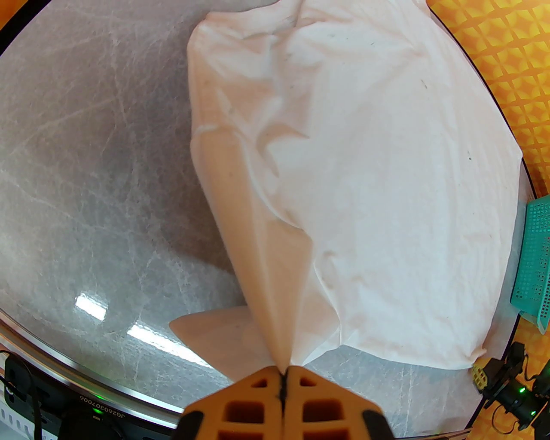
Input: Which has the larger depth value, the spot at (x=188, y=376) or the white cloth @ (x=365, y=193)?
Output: The white cloth @ (x=365, y=193).
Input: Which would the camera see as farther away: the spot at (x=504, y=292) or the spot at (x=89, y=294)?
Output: The spot at (x=504, y=292).
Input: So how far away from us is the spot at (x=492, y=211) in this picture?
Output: ~40.5 centimetres.
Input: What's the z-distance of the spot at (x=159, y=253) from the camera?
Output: ~20.3 centimetres.
